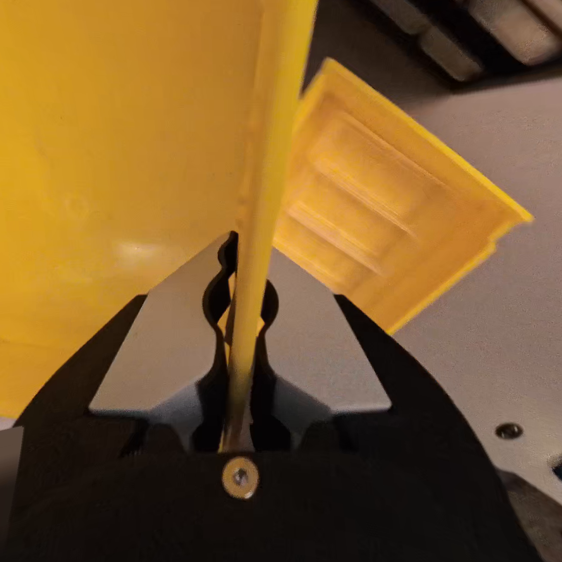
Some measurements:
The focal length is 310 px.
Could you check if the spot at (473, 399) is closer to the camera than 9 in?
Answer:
no
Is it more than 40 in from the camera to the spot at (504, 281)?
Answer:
no
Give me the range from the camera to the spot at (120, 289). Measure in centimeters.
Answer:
Roughly 18.5 cm from the viewpoint.
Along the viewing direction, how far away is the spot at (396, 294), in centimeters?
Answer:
Around 35.9 cm.
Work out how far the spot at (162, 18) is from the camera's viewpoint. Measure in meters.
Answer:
About 0.107 m.
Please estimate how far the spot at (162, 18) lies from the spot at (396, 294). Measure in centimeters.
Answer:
About 32.2 cm.
